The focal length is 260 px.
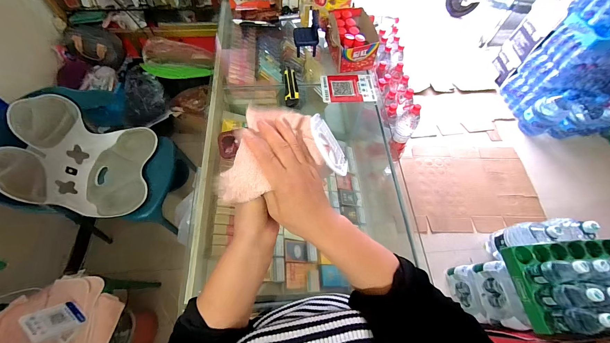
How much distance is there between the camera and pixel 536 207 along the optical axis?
1.813 metres

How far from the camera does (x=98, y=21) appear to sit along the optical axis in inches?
51.76

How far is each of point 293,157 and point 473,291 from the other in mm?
1323

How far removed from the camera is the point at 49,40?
4.014 ft

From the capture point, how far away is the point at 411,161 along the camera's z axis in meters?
1.890

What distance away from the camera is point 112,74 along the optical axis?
4.517 ft

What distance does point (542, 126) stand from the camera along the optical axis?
7.138 ft

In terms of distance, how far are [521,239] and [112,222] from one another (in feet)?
7.647

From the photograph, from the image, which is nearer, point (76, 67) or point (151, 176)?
point (151, 176)

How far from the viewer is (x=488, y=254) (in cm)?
156.5

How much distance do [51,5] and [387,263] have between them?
1778 mm

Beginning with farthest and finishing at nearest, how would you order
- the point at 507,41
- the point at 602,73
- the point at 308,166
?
the point at 507,41 → the point at 602,73 → the point at 308,166

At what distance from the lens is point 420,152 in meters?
1.907

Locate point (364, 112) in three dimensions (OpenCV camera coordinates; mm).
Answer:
(237, -238, 1041)

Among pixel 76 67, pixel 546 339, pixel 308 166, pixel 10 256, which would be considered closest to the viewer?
pixel 308 166

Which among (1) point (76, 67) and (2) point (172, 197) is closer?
(2) point (172, 197)

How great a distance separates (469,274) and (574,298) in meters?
0.455

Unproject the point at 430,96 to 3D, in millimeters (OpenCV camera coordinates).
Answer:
(1078, -647, 2227)

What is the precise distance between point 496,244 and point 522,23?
66.53 inches

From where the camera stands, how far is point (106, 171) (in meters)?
1.161

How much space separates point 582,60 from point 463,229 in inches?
53.00

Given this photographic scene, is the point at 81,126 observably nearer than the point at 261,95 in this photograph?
No

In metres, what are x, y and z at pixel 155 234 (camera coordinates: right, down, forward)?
(-0.956, 0.399, 1.656)
